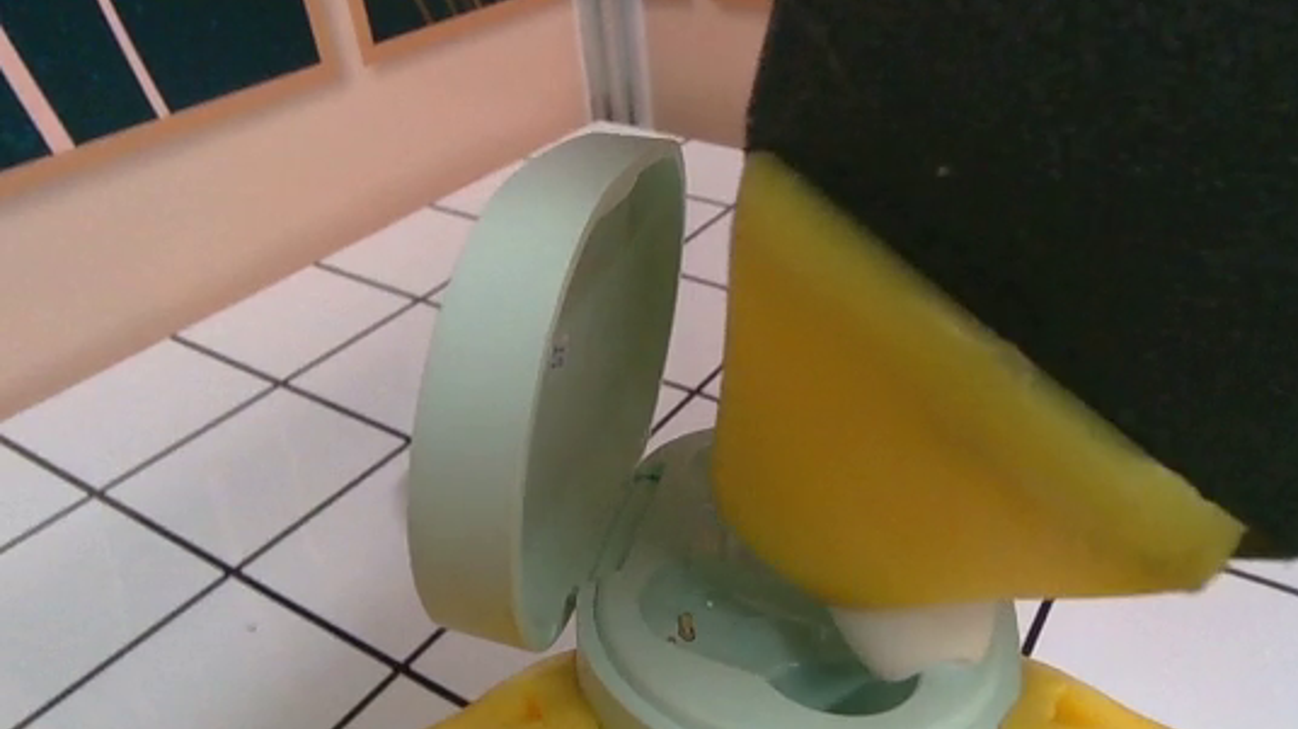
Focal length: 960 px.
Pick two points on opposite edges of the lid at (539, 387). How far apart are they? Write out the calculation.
Actual span ≈ 4.5 cm
Opposite edges: (478, 634), (603, 134)
Span in the image = √((603 - 478)² + (634 - 134)²) = 515 px
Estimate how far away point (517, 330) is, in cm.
6.4
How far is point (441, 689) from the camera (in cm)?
34.8
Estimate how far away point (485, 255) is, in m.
0.067
